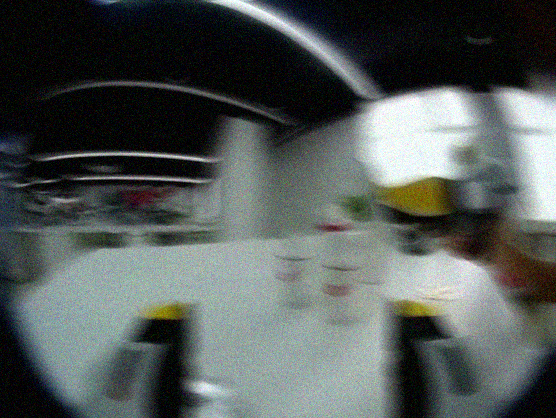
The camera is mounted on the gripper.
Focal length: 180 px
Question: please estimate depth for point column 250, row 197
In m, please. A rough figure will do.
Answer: 2.9

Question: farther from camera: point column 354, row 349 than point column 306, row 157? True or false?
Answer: false

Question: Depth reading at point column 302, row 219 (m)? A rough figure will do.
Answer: 3.1

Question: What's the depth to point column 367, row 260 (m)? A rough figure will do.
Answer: 0.3

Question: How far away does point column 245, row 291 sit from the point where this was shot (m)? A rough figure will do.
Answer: 0.3

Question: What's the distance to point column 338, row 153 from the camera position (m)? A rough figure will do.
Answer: 2.6

